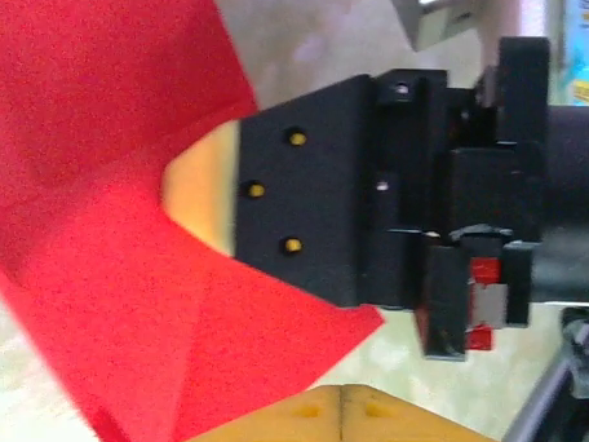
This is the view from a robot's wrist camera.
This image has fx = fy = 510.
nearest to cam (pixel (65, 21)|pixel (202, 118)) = pixel (65, 21)
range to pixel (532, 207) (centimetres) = 9.6
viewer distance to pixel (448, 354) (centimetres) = 10.1
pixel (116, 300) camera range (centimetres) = 15.6
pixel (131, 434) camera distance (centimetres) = 15.9
